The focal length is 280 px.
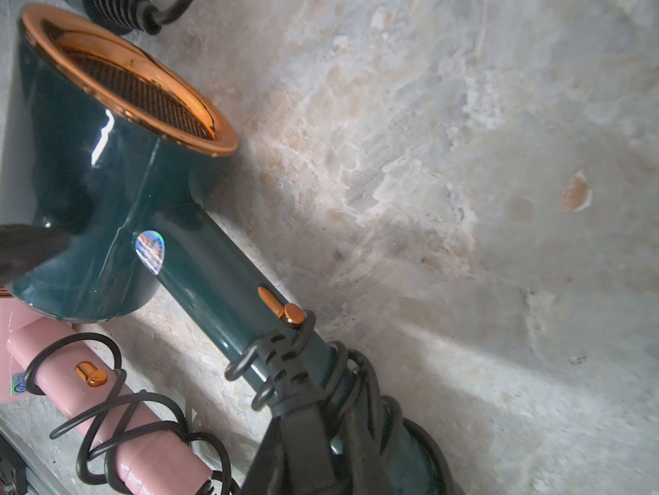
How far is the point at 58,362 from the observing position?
173 mm

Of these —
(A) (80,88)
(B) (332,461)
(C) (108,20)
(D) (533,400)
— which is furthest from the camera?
(C) (108,20)

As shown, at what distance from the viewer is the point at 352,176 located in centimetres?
12.8

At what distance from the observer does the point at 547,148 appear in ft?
0.335

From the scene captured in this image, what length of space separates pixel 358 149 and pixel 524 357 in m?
0.103

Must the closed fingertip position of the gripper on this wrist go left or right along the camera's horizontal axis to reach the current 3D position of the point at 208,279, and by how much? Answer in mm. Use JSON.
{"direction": "left", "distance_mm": 41}

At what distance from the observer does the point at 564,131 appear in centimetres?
10.0

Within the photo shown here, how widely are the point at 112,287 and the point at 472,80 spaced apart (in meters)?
0.167

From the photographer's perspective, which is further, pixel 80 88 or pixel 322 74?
pixel 322 74

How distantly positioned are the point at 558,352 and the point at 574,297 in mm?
20

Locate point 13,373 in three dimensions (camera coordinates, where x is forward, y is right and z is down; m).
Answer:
(0.190, -0.238, 0.088)

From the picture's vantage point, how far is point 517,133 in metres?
0.105

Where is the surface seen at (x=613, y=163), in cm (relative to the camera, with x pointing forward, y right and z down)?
(9.6, 9.1, -2.5)

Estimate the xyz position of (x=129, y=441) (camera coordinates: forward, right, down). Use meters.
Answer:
(0.155, -0.121, 0.109)

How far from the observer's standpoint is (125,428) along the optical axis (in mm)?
158

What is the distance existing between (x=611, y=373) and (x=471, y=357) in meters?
0.043

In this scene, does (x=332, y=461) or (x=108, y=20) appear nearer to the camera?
(x=332, y=461)

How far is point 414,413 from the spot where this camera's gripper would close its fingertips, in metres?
0.061

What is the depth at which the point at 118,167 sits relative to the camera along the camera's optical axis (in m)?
0.095

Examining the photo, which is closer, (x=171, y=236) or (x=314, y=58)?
(x=171, y=236)

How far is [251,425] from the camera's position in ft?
0.554

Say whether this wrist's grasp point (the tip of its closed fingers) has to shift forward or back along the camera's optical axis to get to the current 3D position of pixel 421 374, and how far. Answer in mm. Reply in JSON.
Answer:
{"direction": "forward", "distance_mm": 34}

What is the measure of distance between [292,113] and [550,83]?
0.323 ft

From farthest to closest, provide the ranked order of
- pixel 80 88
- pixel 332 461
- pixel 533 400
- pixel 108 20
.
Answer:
pixel 108 20, pixel 533 400, pixel 80 88, pixel 332 461

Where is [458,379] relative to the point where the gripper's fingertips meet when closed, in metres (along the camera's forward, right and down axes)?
(0.029, 0.060, -0.002)

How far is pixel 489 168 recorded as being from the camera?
0.357 feet

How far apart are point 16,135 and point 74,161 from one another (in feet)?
0.084
